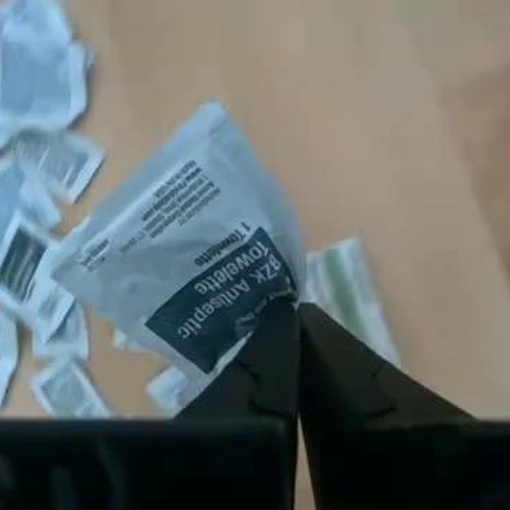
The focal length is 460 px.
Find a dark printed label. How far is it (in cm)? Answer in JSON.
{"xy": [204, 319], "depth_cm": 11.0}
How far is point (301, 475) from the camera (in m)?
0.210
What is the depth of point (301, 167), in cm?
21.8
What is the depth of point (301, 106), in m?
0.219
